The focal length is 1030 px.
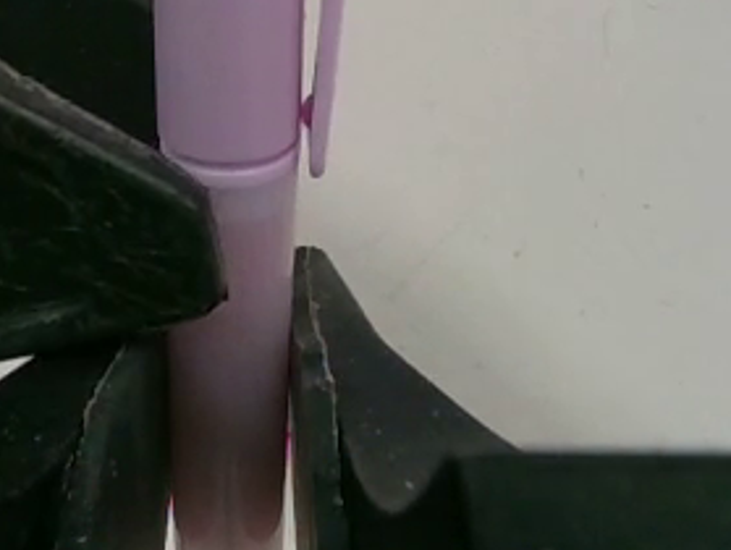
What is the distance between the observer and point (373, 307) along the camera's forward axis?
487 millimetres

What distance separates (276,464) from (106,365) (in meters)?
0.04

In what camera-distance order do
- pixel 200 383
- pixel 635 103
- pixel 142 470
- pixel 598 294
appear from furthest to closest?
pixel 635 103 → pixel 598 294 → pixel 200 383 → pixel 142 470

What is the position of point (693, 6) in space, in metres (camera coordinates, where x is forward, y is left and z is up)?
(0.579, -0.184, 0.151)

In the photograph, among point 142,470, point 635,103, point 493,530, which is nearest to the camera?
point 493,530

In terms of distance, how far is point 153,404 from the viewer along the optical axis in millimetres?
97

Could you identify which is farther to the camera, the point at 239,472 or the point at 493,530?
the point at 239,472

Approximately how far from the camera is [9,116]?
8.8 cm

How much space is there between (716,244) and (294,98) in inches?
16.47

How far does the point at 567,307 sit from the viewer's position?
47.5cm

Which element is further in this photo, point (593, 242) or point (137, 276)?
point (593, 242)

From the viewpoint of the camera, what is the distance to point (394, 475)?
0.07 m

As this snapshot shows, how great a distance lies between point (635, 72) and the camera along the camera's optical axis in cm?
55.4

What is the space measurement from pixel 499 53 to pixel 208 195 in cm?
49.7

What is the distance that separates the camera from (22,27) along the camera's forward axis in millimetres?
147

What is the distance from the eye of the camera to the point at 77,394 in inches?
3.57

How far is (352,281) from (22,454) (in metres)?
0.42

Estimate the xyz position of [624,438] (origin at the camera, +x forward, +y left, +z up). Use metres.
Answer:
(0.435, -0.104, -0.065)

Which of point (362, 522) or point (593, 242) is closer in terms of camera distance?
point (362, 522)

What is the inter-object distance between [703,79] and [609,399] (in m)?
0.20

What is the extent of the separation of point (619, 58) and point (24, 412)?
1.711 feet

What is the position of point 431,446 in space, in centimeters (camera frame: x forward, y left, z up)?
(8.2, -0.5, -1.3)

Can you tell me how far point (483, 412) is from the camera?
449mm
